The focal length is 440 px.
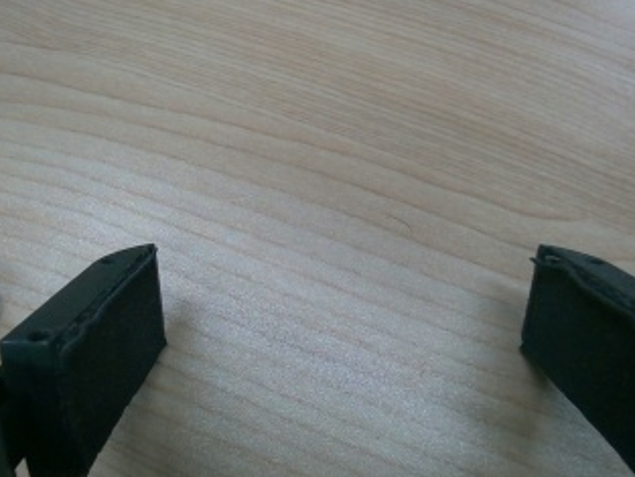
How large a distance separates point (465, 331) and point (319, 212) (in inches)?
1.79

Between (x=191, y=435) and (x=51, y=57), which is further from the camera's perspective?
(x=51, y=57)

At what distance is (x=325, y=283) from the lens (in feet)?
0.346

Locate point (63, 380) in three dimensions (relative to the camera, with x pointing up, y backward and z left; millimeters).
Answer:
(-18, -56, 33)

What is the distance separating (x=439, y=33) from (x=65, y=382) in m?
0.144

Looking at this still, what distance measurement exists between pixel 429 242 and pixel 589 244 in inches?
1.58

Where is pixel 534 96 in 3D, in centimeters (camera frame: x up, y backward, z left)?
(4.3, -13.3, -6.5)

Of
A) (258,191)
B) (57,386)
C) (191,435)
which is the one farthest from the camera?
(258,191)

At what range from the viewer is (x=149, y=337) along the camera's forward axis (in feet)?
0.261

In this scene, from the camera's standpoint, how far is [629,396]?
0.064 m

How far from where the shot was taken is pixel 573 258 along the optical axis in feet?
0.259

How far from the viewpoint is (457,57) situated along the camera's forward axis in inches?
5.52

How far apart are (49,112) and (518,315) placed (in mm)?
140

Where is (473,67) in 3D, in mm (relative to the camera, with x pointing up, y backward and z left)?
(53, -138, -49)

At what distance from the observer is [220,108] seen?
129mm

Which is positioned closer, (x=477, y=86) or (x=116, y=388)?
(x=116, y=388)

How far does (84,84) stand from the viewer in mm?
133

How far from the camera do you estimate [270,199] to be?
116mm

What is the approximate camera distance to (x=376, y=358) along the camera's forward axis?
0.098 meters

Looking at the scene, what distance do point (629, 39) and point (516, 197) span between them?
79 mm

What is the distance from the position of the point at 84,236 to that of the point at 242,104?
58 mm

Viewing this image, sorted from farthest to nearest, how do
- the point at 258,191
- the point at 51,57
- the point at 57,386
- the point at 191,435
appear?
the point at 51,57 > the point at 258,191 > the point at 191,435 > the point at 57,386

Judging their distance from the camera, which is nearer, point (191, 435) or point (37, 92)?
point (191, 435)
